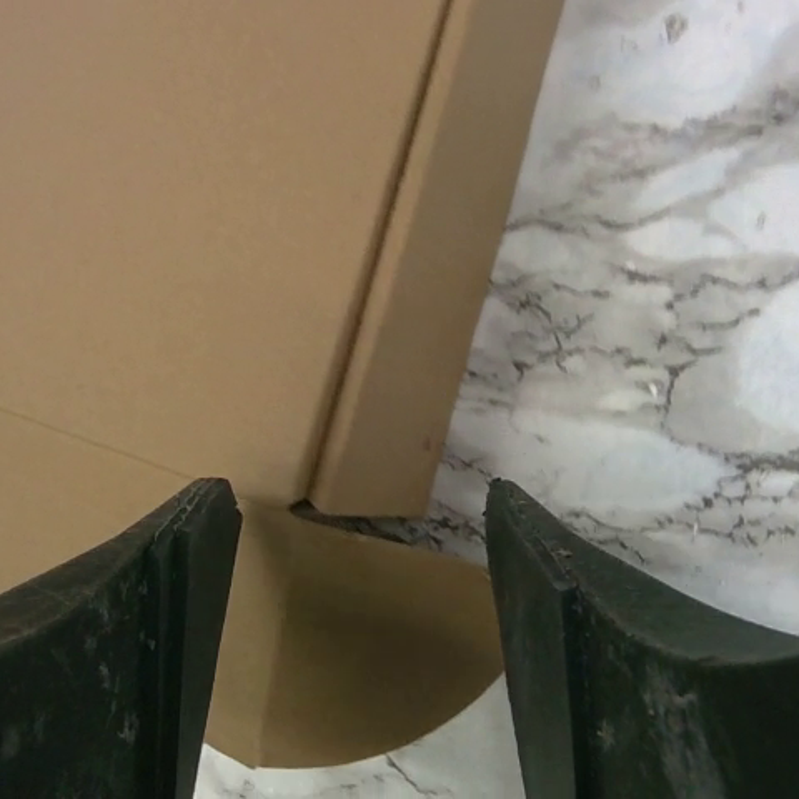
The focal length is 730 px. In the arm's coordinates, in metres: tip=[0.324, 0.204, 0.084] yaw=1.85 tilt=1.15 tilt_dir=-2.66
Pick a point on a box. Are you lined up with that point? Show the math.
Box: pixel (147, 232)
Spot straight below the gripper: (465, 516)
Offset right in the image ≈ -0.061 m
Offset up in the image ≈ 0.071 m
Image right, in the arm's axes = (cos(yaw), sin(yaw)) = (cos(1.85), sin(1.85)) = (-0.276, 0.961)
Image up, in the arm's axes = (-sin(yaw), cos(yaw)) = (-0.961, -0.276)
Move = offset right × image right + offset up × image up = -0.061 × (-0.276, 0.961) + 0.071 × (-0.961, -0.276) = (-0.051, -0.078) m
Target = tip + move = (0.324, 0.204) + (-0.051, -0.078) = (0.273, 0.126) m
Length of the move = √((-0.051)² + (-0.078)²) = 0.093 m
Lined up (within 0.02 m)? 0.093 ≥ 0.02, so no
